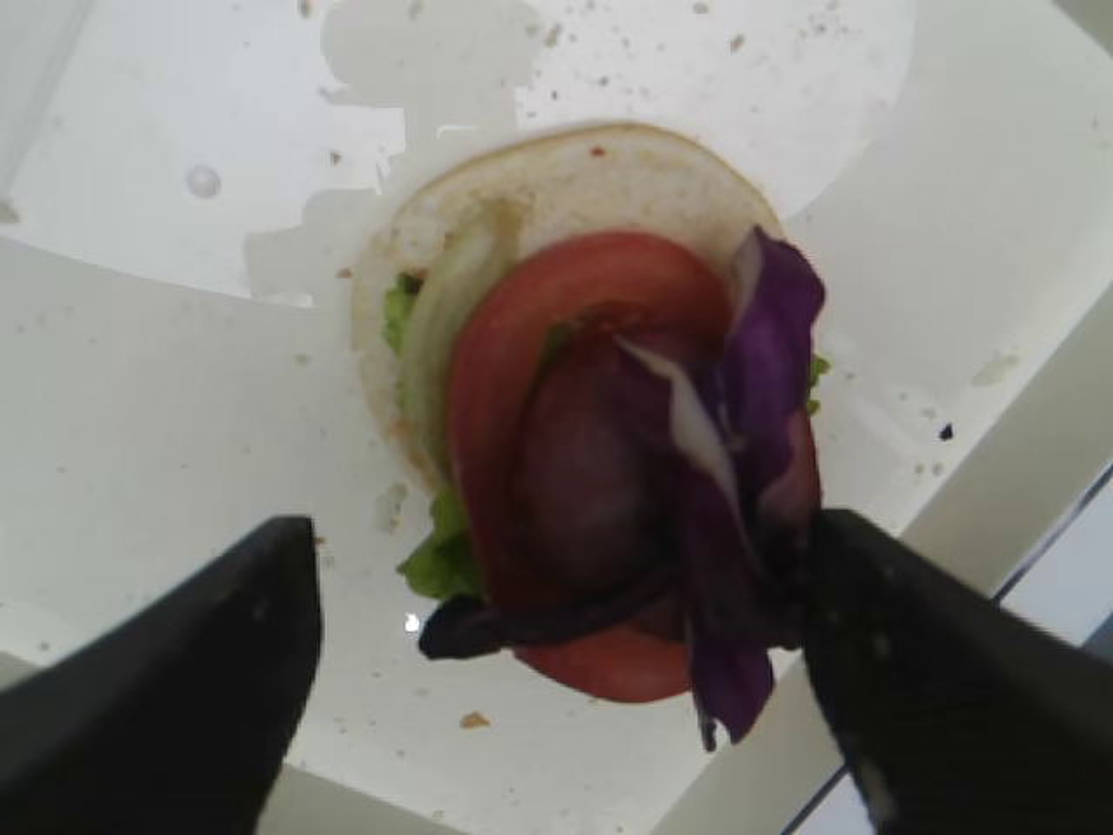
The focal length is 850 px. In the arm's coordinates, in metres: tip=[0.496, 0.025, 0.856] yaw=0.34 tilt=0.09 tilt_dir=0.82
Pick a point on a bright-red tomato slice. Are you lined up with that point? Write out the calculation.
Bright-red tomato slice: at (557, 348)
Where the gripper would land: (554, 507)
Gap right in the picture ≈ 0.002 m
Gap up in the picture ≈ 0.023 m
Picture right, in the arm's axes = (cos(yaw), sin(yaw)) = (cos(0.34), sin(0.34)) = (0.943, 0.333)
Picture up, in the arm's axes = (-sin(yaw), cos(yaw)) = (-0.333, 0.943)
Move = gap right × picture right + gap up × picture up = 0.002 × (0.943, 0.333) + 0.023 × (-0.333, 0.943) = (-0.006, 0.022) m
New position = tip + move = (0.496, 0.025) + (-0.006, 0.022) = (0.490, 0.047) m
Length of the move = √((-0.006)² + 0.022²) = 0.023 m
Lined up (within 0.02 m)? 0.023 ≥ 0.02, so no
